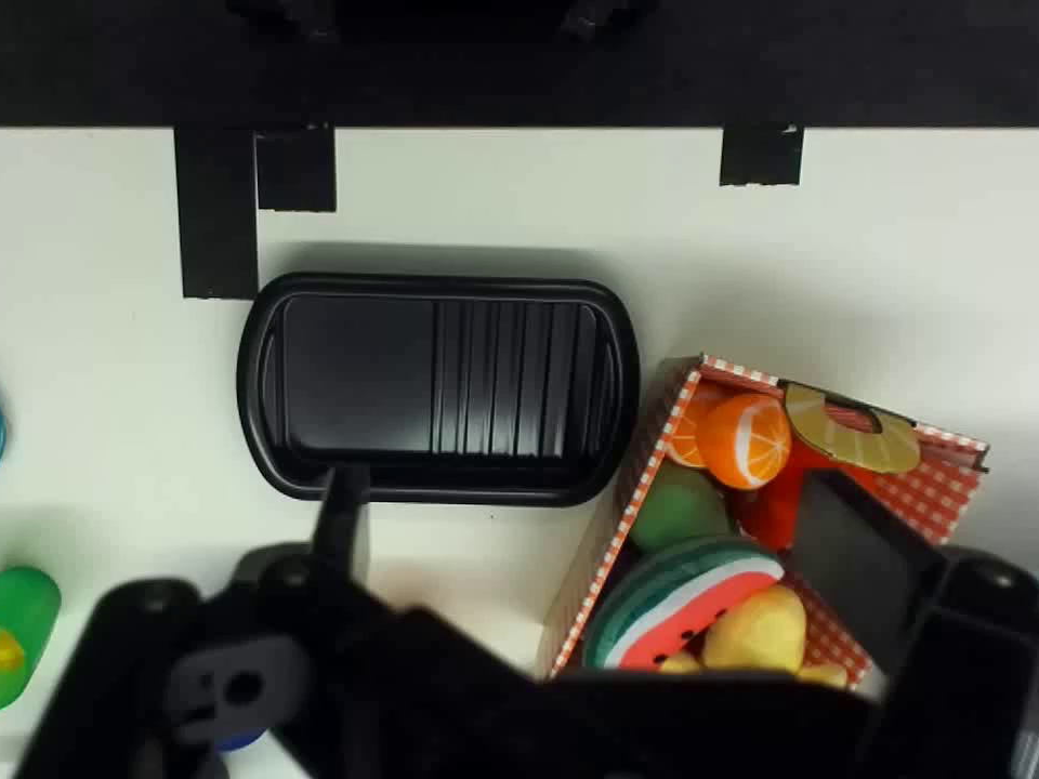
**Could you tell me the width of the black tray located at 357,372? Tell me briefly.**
Looks like 15.4 cm.

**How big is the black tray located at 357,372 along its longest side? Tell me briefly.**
About 26.0 cm, I think.

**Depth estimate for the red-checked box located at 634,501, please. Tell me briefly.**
Maybe 45.6 cm.

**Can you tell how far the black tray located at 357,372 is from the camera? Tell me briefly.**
Close to 53.9 cm.

